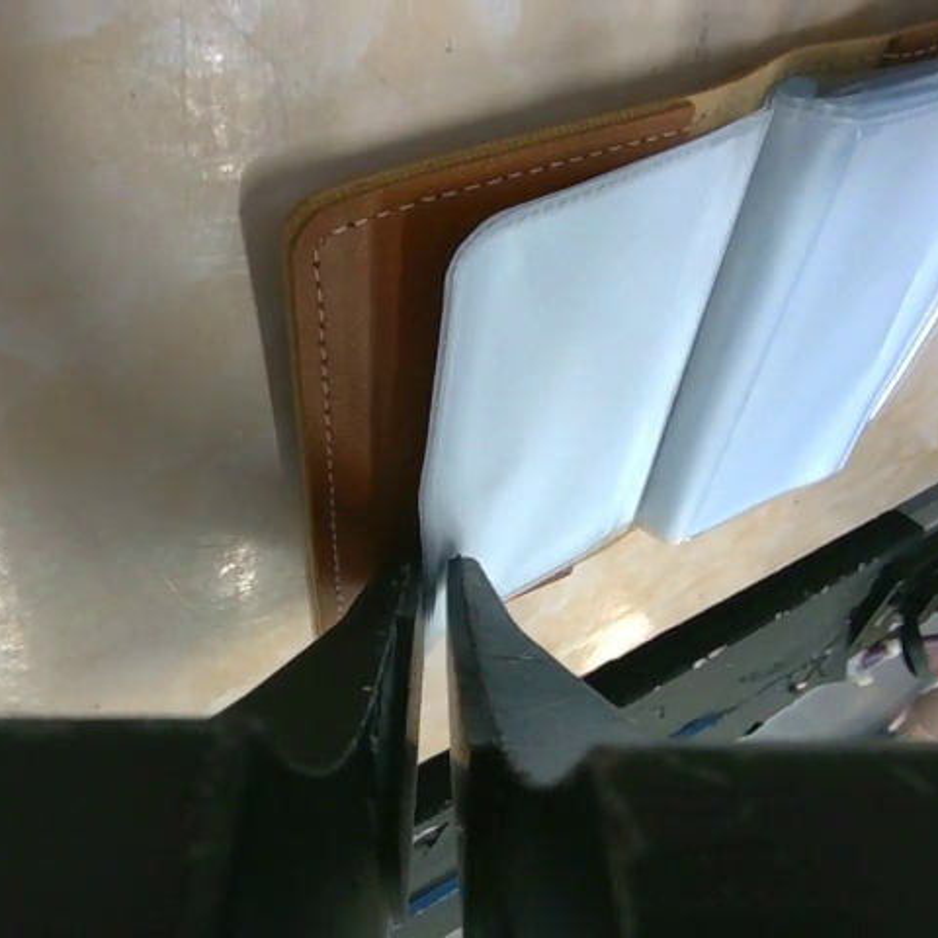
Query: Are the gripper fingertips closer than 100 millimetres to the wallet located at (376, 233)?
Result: yes
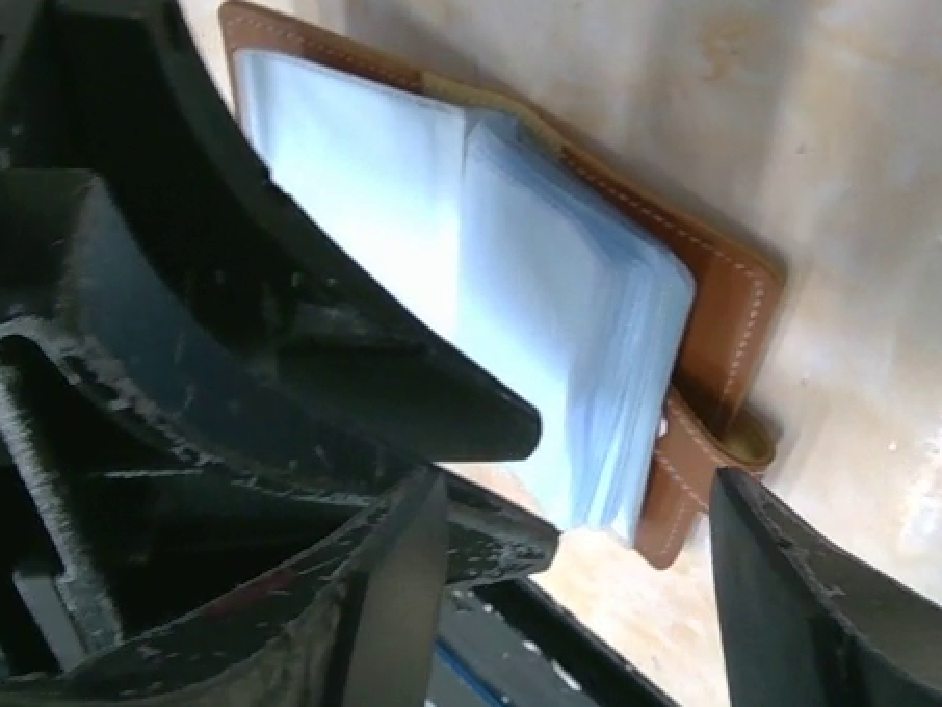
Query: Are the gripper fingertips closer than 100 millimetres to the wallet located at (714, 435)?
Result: yes
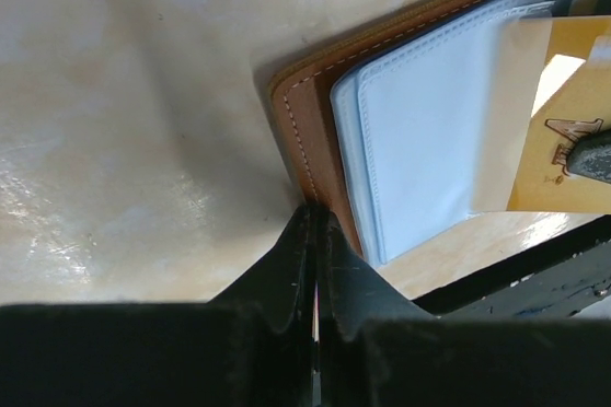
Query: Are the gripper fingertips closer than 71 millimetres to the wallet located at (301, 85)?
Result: yes
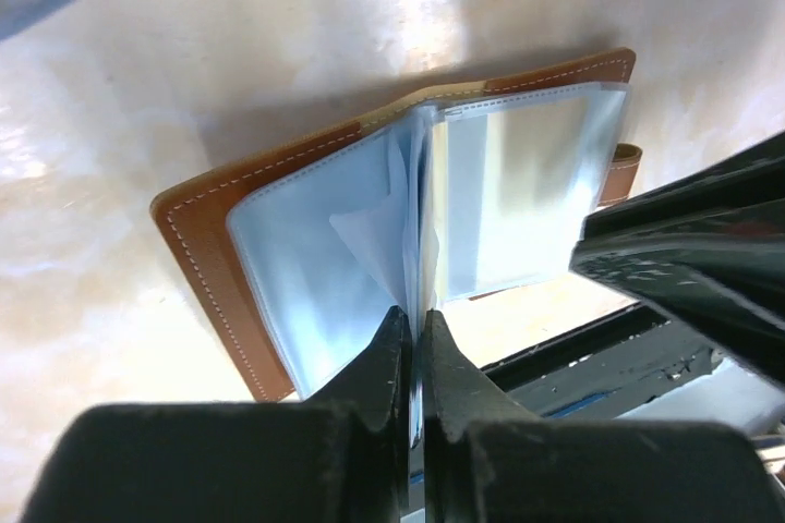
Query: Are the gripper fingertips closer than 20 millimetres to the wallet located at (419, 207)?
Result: no
